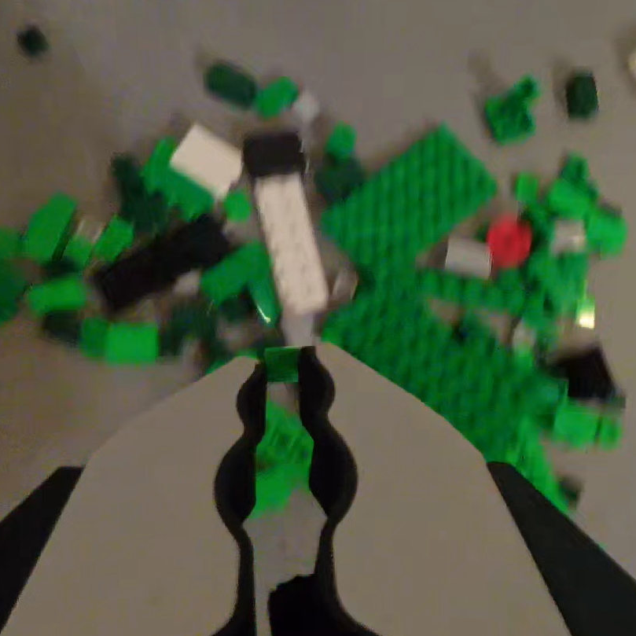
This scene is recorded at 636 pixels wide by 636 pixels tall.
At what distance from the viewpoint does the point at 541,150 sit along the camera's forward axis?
0.265m

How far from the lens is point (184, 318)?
21.0 cm

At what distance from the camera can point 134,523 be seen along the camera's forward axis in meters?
0.080

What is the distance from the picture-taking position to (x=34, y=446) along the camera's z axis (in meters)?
0.196

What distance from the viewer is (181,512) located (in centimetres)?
8.3

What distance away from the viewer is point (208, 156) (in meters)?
0.228

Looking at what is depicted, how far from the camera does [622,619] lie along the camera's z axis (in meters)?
0.069
